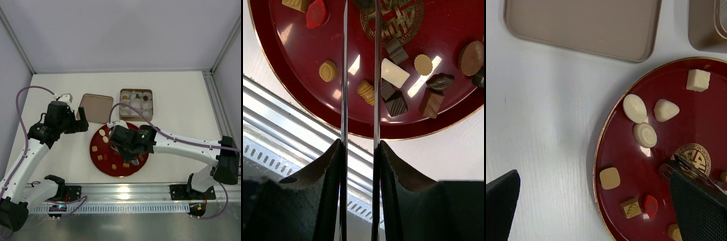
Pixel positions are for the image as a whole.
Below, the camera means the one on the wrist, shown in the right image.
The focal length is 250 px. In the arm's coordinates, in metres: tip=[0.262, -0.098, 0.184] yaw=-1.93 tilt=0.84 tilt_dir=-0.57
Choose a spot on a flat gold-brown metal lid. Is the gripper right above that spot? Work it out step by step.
Flat gold-brown metal lid: pixel (584, 23)
Spot straight below the gripper: (564, 152)
Gap right in the image ≈ 0.023 m
Gap up in the image ≈ 0.160 m
Image right, in the arm's axes = (cos(yaw), sin(yaw)) = (cos(-1.93), sin(-1.93)) = (-0.352, -0.936)
Image up, in the arm's axes = (-sin(yaw), cos(yaw)) = (0.936, -0.352)
Move = gap right × image right + gap up × image up = 0.023 × (-0.352, -0.936) + 0.160 × (0.936, -0.352) = (0.142, -0.078) m
Target = tip + move = (0.262, -0.098) + (0.142, -0.078) = (0.404, -0.176) m
Distance to move = √(0.142² + (-0.078)²) = 0.162 m
Lined up (within 0.02 m)? 0.162 ≥ 0.02, so no
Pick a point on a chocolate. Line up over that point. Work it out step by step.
Chocolate: pixel (635, 108)
Spot straight below the gripper: (564, 152)
Gap right in the image ≈ 0.086 m
Gap up in the image ≈ 0.057 m
Image right, in the arm's axes = (cos(yaw), sin(yaw)) = (cos(-1.93), sin(-1.93)) = (-0.352, -0.936)
Image up, in the arm's axes = (-sin(yaw), cos(yaw)) = (0.936, -0.352)
Move = gap right × image right + gap up × image up = 0.086 × (-0.352, -0.936) + 0.057 × (0.936, -0.352) = (0.023, -0.101) m
Target = tip + move = (0.262, -0.098) + (0.023, -0.101) = (0.285, -0.199) m
Distance to move = √(0.023² + (-0.101)²) = 0.104 m
Lined up to begin with (within 0.02 m)? 0.104 ≥ 0.02, so no
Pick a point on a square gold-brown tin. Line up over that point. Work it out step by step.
Square gold-brown tin: pixel (704, 30)
Spot straight below the gripper: (564, 152)
Gap right in the image ≈ 0.171 m
Gap up in the image ≈ 0.155 m
Image right, in the arm's axes = (cos(yaw), sin(yaw)) = (cos(-1.93), sin(-1.93)) = (-0.352, -0.936)
Image up, in the arm's axes = (-sin(yaw), cos(yaw)) = (0.936, -0.352)
Move = gap right × image right + gap up × image up = 0.171 × (-0.352, -0.936) + 0.155 × (0.936, -0.352) = (0.085, -0.215) m
Target = tip + move = (0.262, -0.098) + (0.085, -0.215) = (0.347, -0.313) m
Distance to move = √(0.085² + (-0.215)²) = 0.231 m
Lined up to begin with (within 0.02 m)? 0.231 ≥ 0.02, so no
